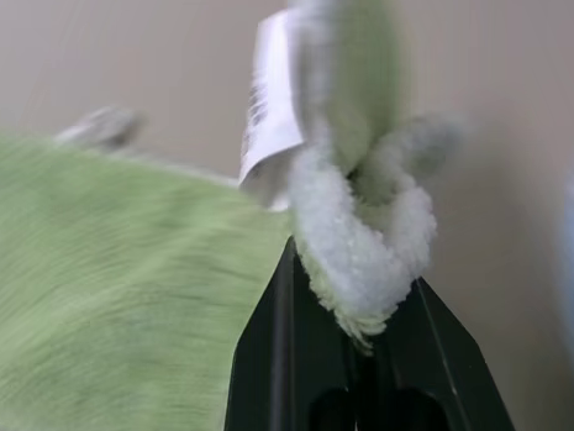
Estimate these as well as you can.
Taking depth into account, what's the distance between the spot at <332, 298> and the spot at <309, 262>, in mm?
6 millimetres

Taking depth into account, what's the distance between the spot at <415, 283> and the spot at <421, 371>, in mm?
13 millimetres

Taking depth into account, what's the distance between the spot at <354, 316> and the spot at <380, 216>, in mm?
18 millimetres

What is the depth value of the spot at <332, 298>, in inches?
2.6 inches

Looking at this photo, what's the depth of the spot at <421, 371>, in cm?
6.2 centimetres

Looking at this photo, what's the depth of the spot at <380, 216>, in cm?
7.5 centimetres

